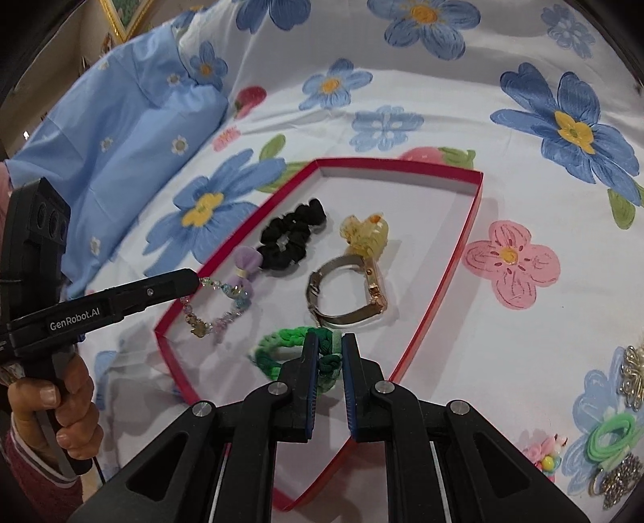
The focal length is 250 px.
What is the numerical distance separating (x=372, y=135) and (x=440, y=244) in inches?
8.89

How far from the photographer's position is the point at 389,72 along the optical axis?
30.7 centimetres

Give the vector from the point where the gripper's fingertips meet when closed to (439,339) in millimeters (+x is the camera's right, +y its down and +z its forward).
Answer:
(69, 3, 11)

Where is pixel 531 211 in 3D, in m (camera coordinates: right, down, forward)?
(0.183, -0.058, 0.161)

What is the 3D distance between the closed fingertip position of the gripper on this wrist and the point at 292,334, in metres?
0.036

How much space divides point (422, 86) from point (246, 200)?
1.080 ft

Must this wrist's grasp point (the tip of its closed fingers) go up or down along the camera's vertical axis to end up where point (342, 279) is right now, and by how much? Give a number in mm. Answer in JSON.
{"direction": "up", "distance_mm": 34}

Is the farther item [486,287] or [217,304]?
[217,304]

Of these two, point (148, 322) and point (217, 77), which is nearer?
point (148, 322)

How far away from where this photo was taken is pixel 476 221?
18.3 centimetres

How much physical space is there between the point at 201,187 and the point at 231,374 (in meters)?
0.367

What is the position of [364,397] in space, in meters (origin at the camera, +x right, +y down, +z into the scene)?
(0.013, 0.042, 0.078)

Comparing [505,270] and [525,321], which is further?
[505,270]

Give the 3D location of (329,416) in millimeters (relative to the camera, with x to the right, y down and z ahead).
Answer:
(1, 84, 132)

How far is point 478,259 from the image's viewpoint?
162 millimetres

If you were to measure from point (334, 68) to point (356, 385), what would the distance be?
20.02 inches

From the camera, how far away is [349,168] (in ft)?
0.912

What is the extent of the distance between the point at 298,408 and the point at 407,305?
0.113 metres

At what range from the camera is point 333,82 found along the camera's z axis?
353 millimetres

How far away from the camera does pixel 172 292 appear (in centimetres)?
14.3

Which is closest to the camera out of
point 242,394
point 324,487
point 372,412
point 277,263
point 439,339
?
point 372,412

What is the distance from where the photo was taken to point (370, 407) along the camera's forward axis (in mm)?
75

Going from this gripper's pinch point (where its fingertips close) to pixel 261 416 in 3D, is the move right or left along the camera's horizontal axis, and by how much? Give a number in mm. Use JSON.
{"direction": "left", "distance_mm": 21}

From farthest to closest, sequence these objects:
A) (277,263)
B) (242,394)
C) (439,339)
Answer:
(277,263) → (242,394) → (439,339)

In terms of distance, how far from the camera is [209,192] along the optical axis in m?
0.375

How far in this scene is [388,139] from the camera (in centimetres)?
29.8

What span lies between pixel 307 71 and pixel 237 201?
0.323 m
